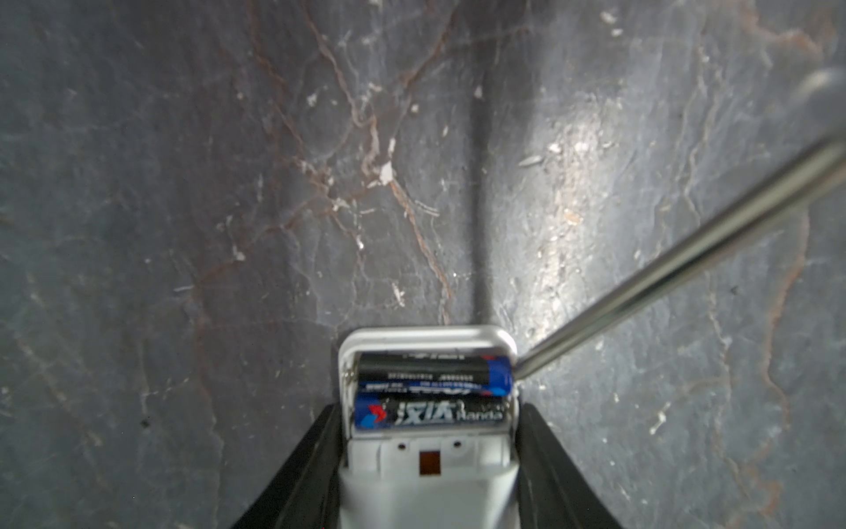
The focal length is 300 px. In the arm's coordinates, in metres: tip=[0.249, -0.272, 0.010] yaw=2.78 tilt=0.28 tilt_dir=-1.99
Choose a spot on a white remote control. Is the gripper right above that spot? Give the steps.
White remote control: at (425, 495)
Spot straight below the gripper: (425, 426)
Error right in the image ≈ -0.001 m
Error up in the image ≈ -0.009 m
Image right, in the arm's axes = (cos(yaw), sin(yaw)) = (cos(2.78), sin(2.78)) = (-0.935, 0.354)
Image up, in the arm's axes = (-sin(yaw), cos(yaw)) = (-0.354, -0.935)
Move = error right · image right + error up · image up = -0.001 · (-0.935, 0.354) + (-0.009) · (-0.354, -0.935) = (0.004, 0.008) m
Goal = tip + move = (0.249, -0.272) + (0.004, 0.008) = (0.253, -0.264) m
Length of the move = √(0.004² + 0.008²) = 0.009 m
Lined up (within 0.02 m)? 0.009 < 0.02, so yes
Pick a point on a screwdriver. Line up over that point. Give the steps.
Screwdriver: at (677, 256)
Spot straight below the gripper: (425, 426)
Error right in the image ≈ 0.076 m
Error up in the image ≈ 0.051 m
Image right, in the arm's axes = (cos(yaw), sin(yaw)) = (cos(2.78), sin(2.78)) = (-0.935, 0.354)
Image up, in the arm's axes = (-sin(yaw), cos(yaw)) = (-0.354, -0.935)
Move = error right · image right + error up · image up = 0.076 · (-0.935, 0.354) + 0.051 · (-0.354, -0.935) = (-0.089, -0.021) m
Goal = tip + move = (0.249, -0.272) + (-0.089, -0.021) = (0.160, -0.293) m
Length of the move = √((-0.089)² + (-0.021)²) = 0.091 m
Lined up to begin with (within 0.02 m)? 0.091 ≥ 0.02, so no
